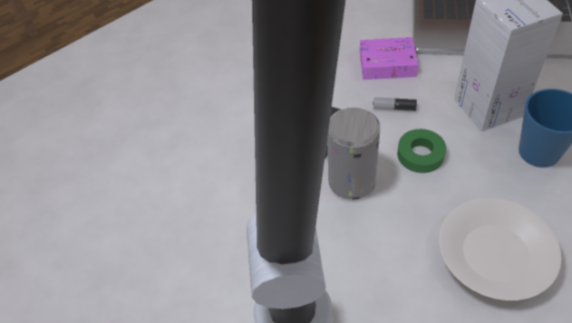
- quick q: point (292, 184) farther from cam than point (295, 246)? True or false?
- False.
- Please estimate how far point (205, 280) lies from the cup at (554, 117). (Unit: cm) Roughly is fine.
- 53cm
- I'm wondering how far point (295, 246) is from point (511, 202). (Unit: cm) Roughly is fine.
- Straight line: 38cm.
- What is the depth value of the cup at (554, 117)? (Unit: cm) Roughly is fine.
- The depth is 79cm.
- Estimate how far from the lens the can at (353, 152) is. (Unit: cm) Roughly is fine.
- Somewhere near 69cm.
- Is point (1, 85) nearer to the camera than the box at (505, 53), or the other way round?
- The box at (505, 53) is the nearer one.
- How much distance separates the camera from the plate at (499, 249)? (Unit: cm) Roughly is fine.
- 71cm or so.
